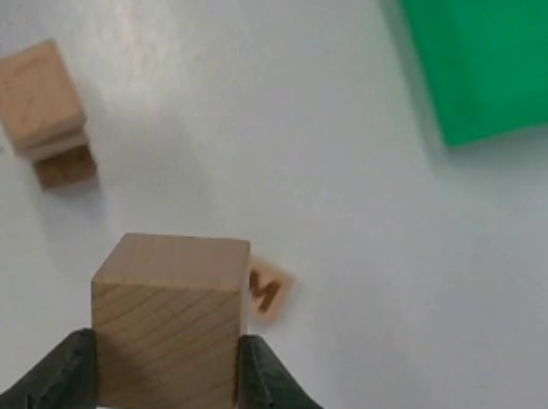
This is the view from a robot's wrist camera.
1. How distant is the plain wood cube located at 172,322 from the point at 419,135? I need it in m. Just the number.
0.315
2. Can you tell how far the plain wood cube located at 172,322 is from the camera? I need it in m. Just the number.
0.139
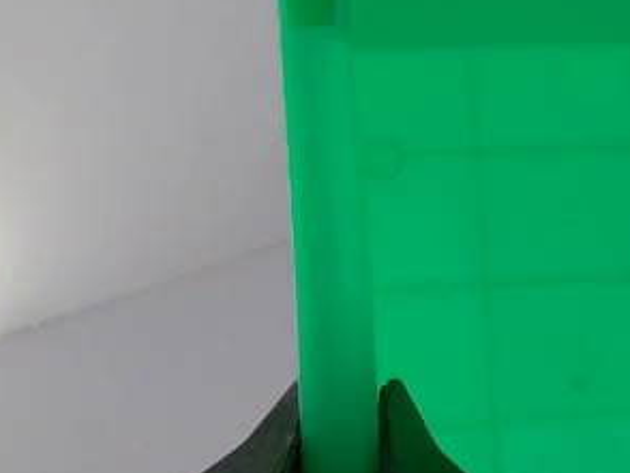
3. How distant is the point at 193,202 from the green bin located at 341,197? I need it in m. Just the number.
0.628
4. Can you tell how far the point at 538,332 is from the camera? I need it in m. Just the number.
0.192
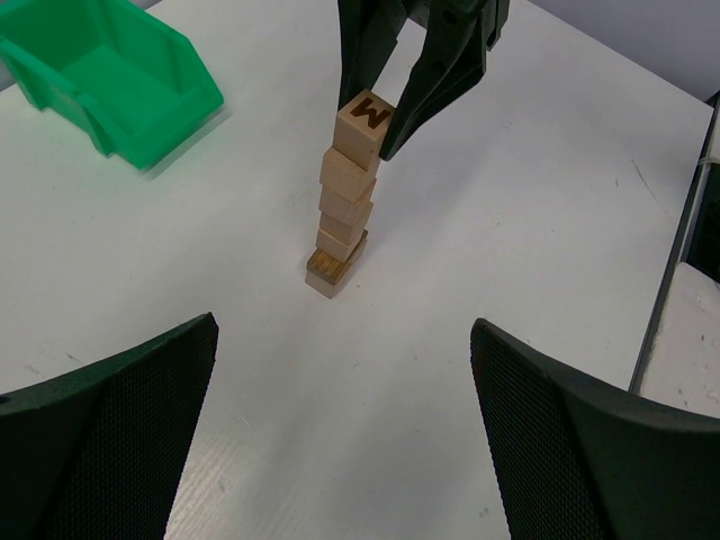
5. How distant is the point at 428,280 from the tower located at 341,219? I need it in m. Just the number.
0.151
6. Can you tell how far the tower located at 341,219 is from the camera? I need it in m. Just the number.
0.329
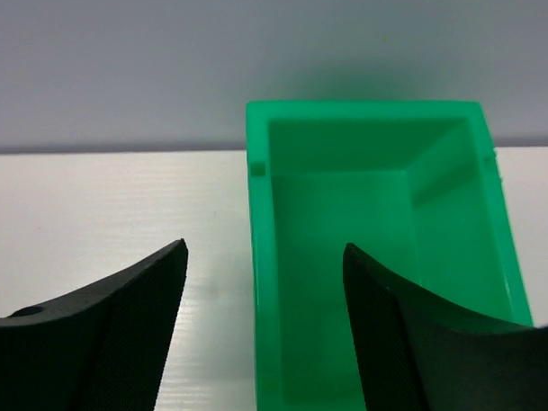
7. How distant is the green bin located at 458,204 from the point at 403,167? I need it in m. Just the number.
0.055
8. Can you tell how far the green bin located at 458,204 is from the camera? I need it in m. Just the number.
0.185
